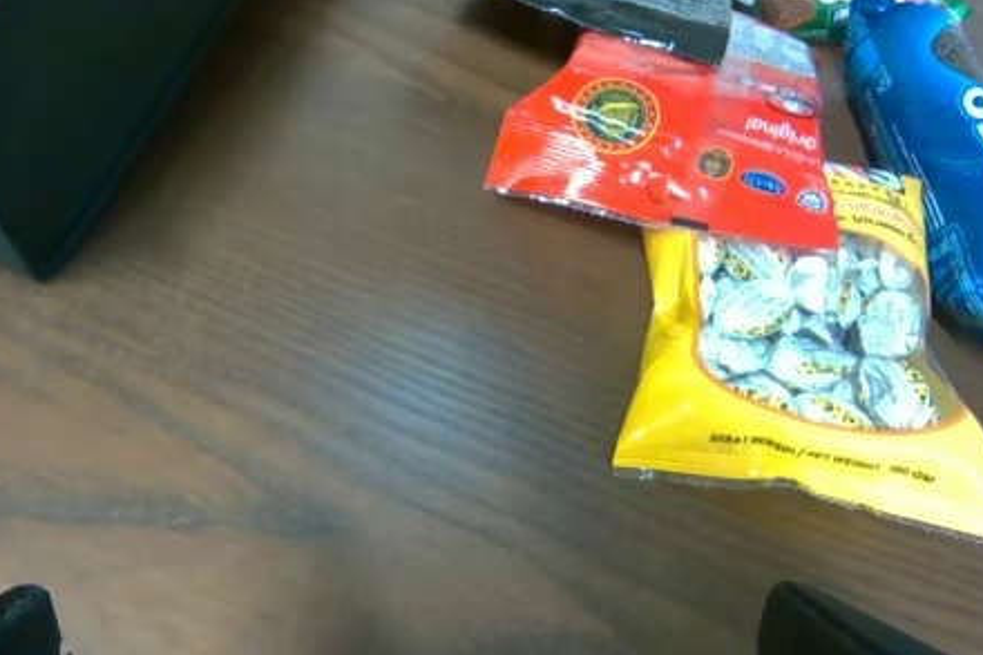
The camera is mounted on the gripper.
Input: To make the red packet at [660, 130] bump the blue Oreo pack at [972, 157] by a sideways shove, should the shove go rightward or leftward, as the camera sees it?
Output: rightward
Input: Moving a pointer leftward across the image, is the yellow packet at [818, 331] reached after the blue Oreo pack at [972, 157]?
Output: yes
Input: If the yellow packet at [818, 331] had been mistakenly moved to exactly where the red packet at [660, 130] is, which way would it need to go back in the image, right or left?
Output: right
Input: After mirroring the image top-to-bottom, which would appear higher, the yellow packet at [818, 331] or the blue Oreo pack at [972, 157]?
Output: the yellow packet
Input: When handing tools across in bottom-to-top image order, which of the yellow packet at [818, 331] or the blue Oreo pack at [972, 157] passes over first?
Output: the yellow packet
